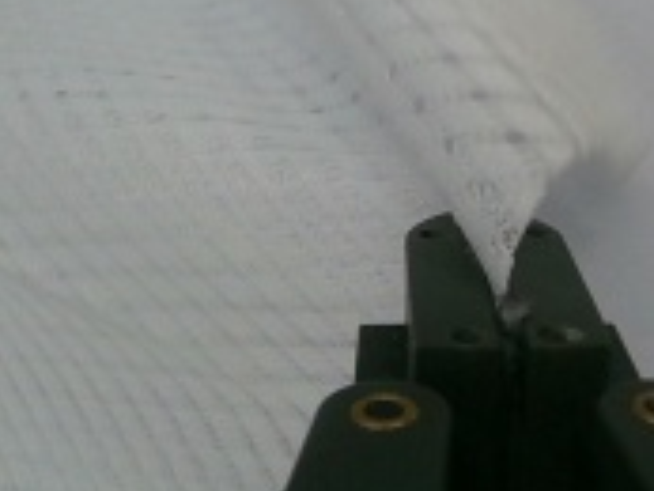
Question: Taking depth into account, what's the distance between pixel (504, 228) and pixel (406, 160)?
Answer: 5.5 cm.

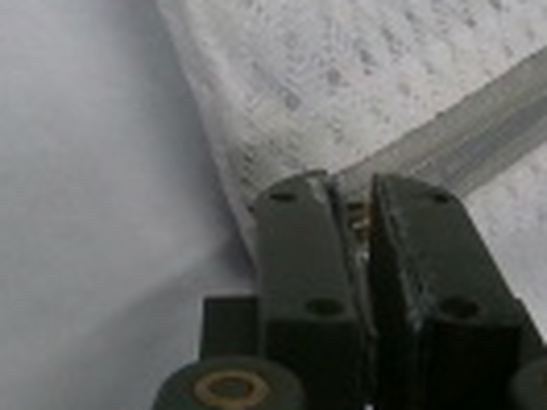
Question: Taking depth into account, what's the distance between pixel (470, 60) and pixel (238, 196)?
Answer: 5.3 cm.

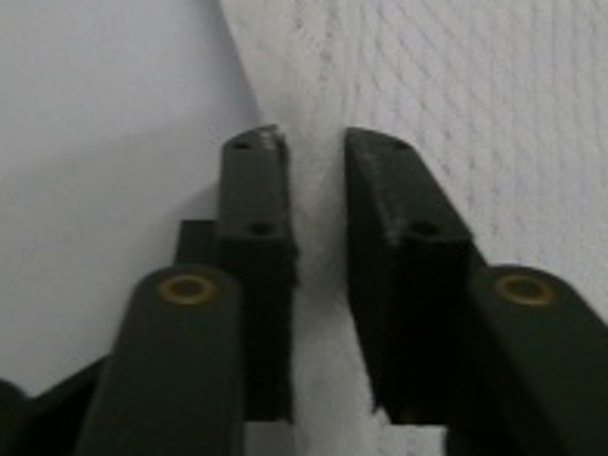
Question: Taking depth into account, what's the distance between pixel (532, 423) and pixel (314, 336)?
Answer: 4.4 cm.

